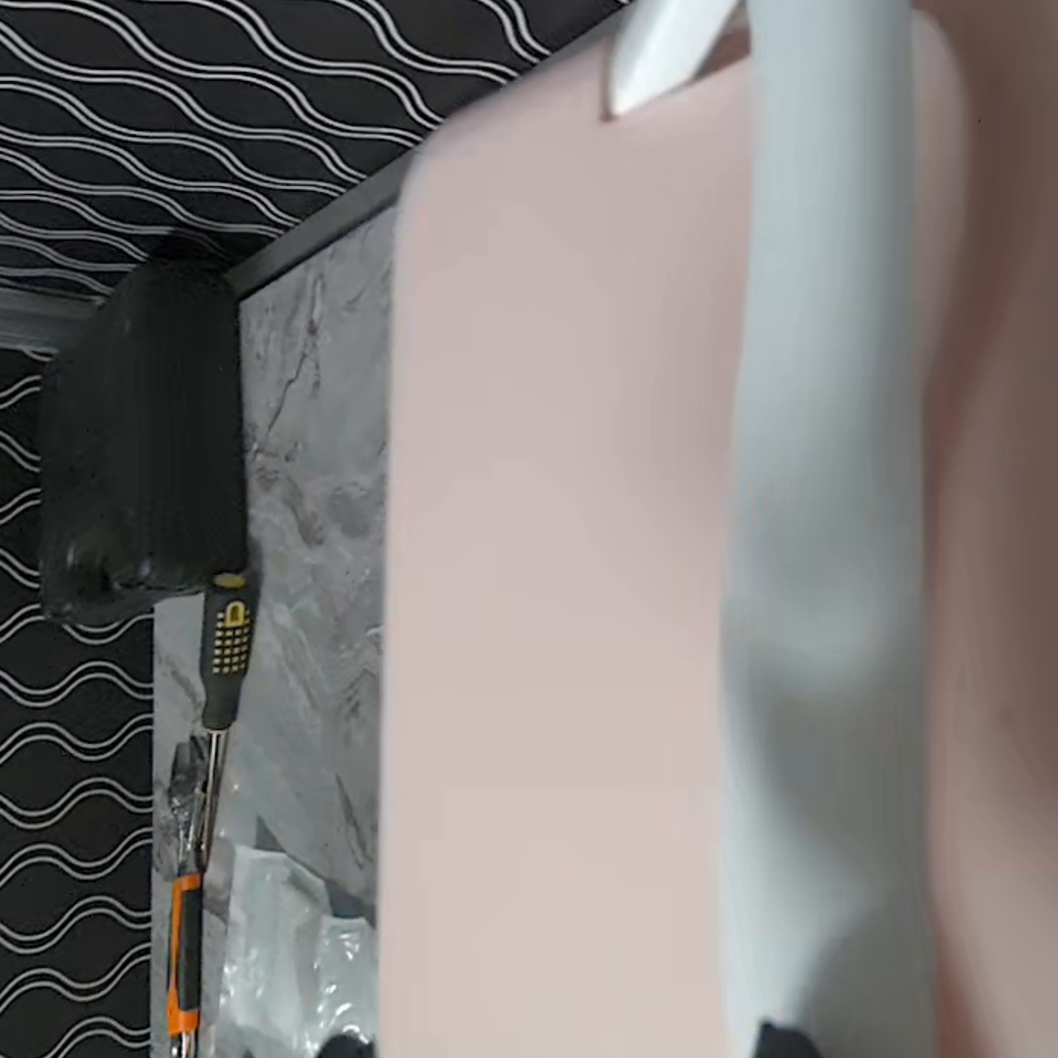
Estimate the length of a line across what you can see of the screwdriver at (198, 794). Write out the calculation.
Actual size ≈ 28.6 cm
Opposite edges: (167, 1031), (229, 572)
Size in the image = √((229 − 167)² + (1031 − 572)²) = 463 px
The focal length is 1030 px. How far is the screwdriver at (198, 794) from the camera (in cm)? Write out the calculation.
Depth = focal length × actual size ÷ size in the image = 1030 × 28.6 ÷ 463 = 63.6 cm
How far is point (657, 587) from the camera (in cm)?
15.0
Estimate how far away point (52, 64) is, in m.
0.470
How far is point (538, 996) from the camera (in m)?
0.168
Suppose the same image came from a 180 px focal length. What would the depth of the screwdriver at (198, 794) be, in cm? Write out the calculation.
Depth = focal length × actual size ÷ size in the image = 180 × 28.6 ÷ 463 = 11.1 cm
